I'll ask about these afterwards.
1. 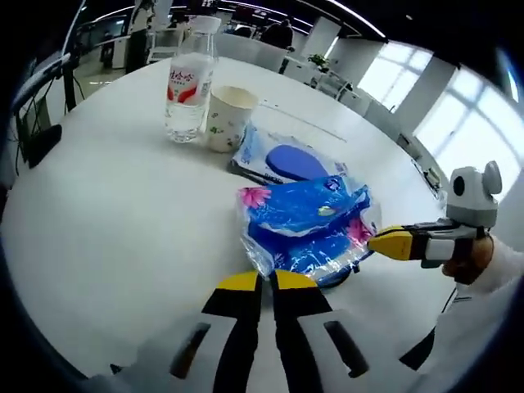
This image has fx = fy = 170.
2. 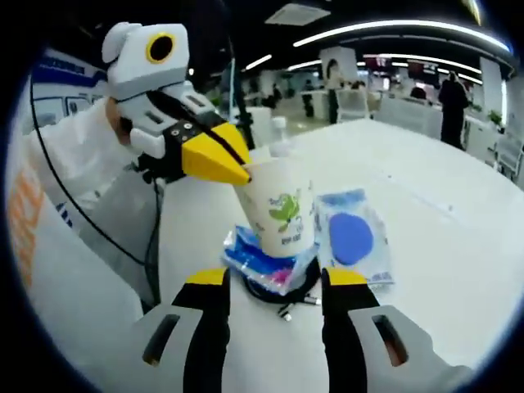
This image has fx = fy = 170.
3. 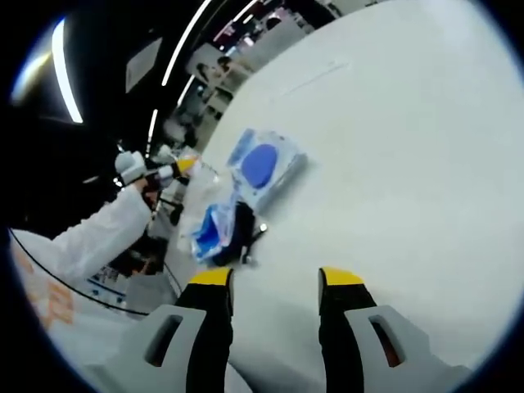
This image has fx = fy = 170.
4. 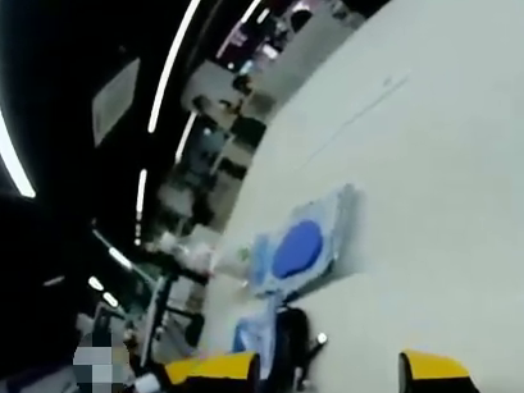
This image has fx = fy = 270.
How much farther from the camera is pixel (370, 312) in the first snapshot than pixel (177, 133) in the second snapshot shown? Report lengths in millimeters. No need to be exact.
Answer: 60mm
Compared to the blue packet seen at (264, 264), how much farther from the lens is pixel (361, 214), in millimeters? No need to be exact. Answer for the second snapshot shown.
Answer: 57mm
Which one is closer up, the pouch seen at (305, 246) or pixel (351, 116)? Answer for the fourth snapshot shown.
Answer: The pouch seen at (305, 246)
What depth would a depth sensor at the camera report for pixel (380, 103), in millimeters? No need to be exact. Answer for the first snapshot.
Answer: 2554mm
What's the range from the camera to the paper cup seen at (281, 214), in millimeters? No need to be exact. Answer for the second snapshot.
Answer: 130mm
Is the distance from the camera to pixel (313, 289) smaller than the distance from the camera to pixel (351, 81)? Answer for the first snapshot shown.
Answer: Yes
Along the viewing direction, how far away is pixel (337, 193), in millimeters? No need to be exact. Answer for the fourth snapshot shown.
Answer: 305mm
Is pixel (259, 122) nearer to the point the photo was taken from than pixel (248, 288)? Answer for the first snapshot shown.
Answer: No
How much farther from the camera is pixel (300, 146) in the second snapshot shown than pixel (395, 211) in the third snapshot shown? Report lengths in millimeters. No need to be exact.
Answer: 543mm
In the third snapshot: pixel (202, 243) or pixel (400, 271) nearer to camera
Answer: Pixel (400, 271)
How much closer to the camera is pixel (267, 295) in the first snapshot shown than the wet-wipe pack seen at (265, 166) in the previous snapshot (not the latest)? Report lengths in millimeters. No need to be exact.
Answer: 133mm
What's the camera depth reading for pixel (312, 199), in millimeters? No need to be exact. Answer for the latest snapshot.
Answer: 402mm
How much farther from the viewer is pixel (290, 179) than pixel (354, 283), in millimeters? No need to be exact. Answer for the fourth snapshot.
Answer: 314mm
